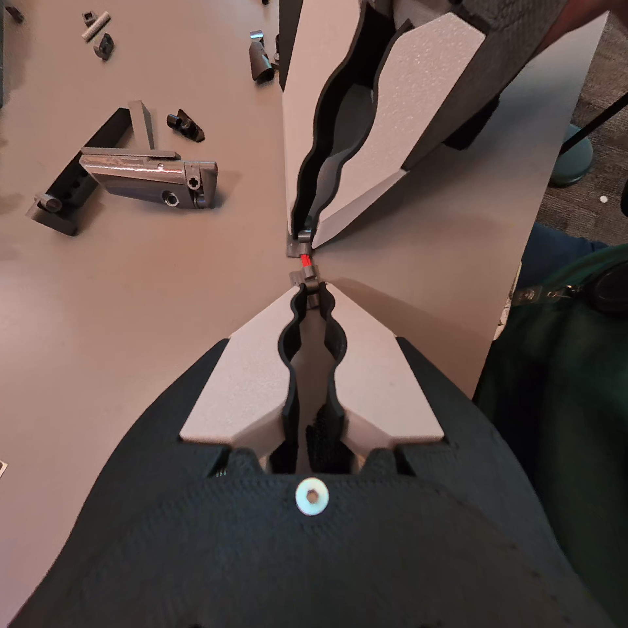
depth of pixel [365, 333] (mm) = 97
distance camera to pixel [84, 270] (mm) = 158
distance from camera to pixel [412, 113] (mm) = 95
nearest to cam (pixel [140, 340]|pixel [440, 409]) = pixel [440, 409]
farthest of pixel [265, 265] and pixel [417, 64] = pixel [265, 265]
